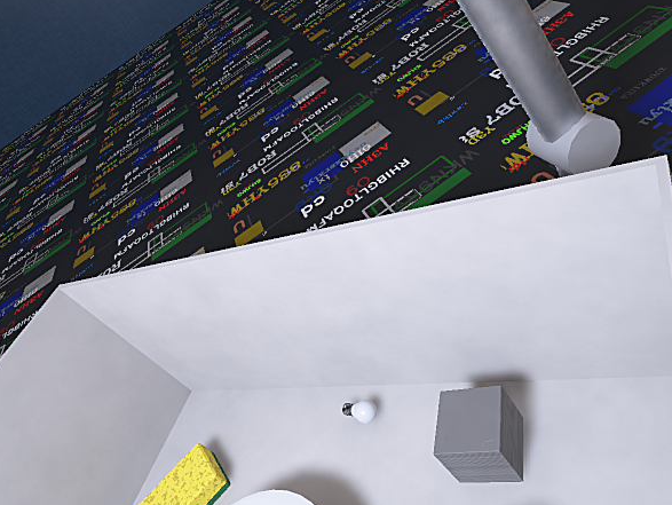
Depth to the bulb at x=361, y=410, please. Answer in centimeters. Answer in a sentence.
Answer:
The camera's distance to the bulb at x=361, y=410 comes out to 54.0 centimeters.
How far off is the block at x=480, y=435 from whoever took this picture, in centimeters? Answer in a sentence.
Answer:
The camera sees the block at x=480, y=435 at a depth of 41.8 centimeters.
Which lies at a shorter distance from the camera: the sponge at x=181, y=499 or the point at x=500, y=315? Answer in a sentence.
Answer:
Of the sponge at x=181, y=499 and the point at x=500, y=315, the shallower in depth is the point at x=500, y=315.
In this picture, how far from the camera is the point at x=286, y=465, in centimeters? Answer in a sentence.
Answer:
The distance between the lens and the point at x=286, y=465 is 57.4 centimeters.
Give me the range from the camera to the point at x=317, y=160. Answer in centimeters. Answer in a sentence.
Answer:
The depth at the point at x=317, y=160 is 101.6 centimeters.
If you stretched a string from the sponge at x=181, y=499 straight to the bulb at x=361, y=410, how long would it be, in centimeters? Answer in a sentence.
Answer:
Taking depth into account, the sponge at x=181, y=499 and the bulb at x=361, y=410 are 20.9 centimeters apart.
